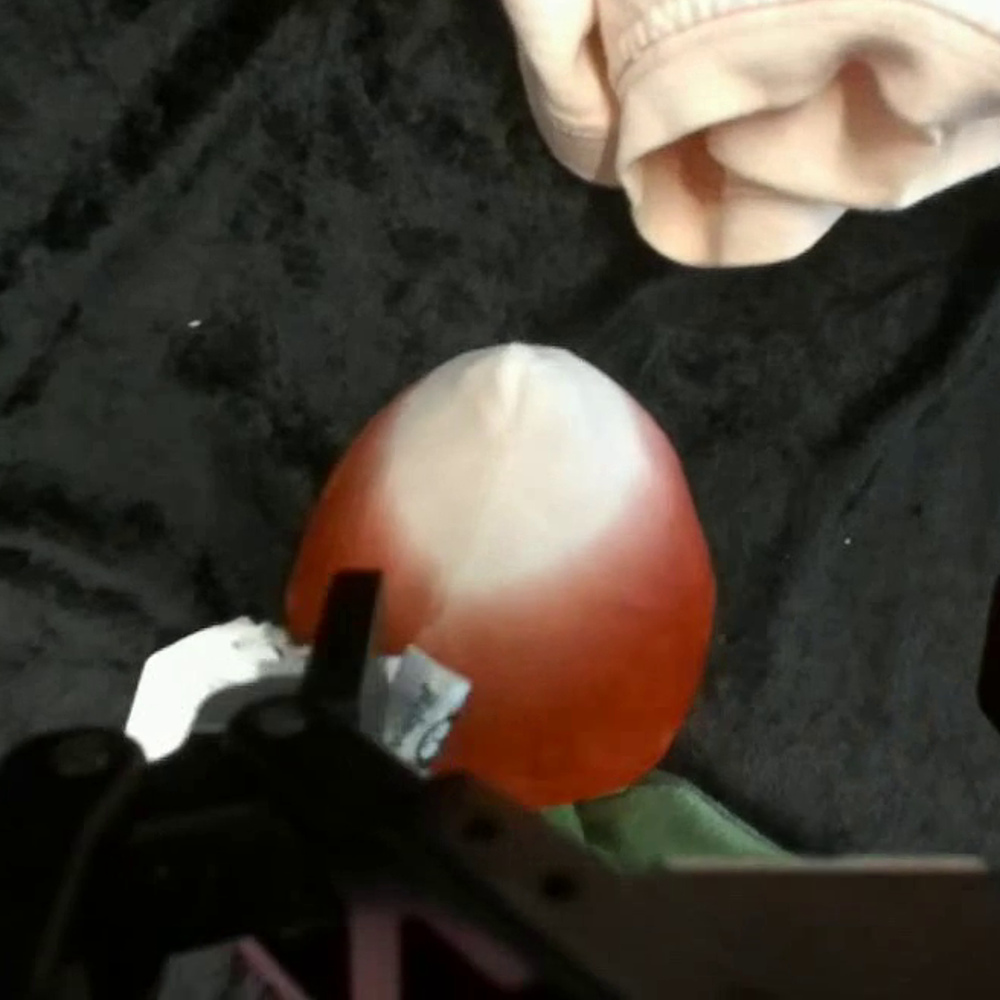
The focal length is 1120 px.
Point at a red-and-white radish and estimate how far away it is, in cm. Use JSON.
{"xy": [526, 572], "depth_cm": 17.0}
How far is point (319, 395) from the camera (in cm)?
23.0
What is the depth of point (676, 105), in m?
0.19
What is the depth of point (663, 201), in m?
0.21
